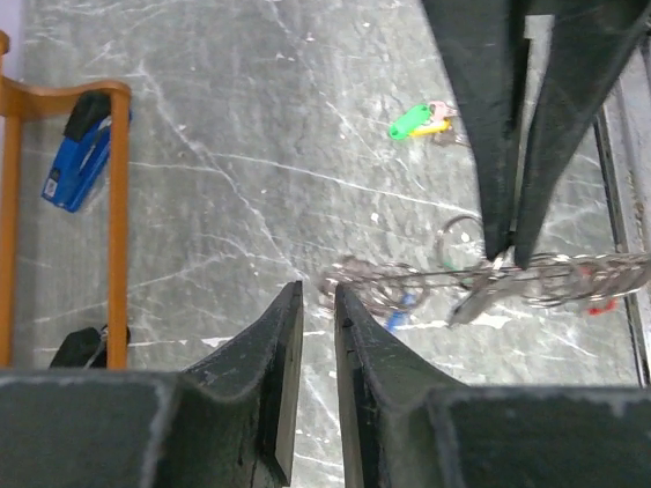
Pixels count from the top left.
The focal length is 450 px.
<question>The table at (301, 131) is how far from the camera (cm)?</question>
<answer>51.6 centimetres</answer>
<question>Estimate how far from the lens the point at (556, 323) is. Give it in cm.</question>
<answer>42.8 centimetres</answer>
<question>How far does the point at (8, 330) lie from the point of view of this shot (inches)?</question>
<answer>22.2 inches</answer>
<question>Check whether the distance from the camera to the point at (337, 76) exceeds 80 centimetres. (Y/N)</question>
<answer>N</answer>
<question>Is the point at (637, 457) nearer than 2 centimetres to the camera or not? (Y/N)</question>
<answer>N</answer>
